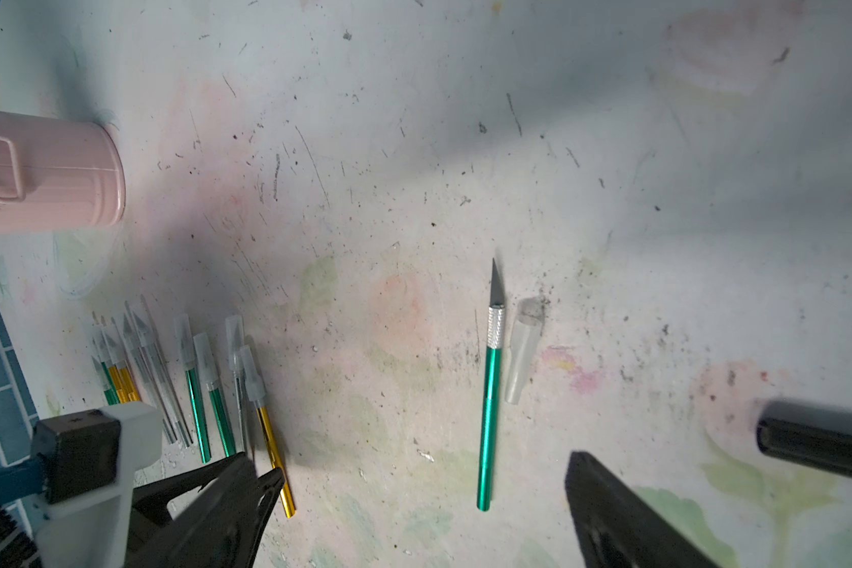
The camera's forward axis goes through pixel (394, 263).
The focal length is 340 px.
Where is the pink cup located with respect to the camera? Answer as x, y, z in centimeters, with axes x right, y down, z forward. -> -29.2, -7.0, 25.3
